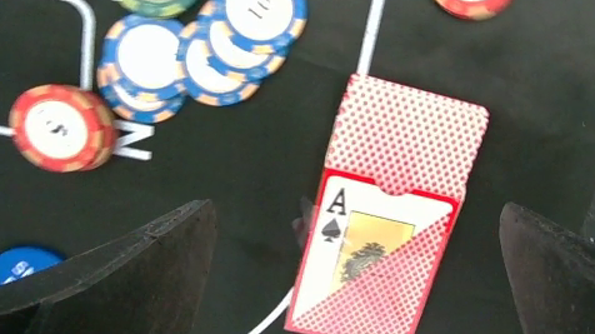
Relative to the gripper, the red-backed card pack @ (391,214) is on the right.
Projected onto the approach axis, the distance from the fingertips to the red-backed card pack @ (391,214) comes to 0.044 meters.
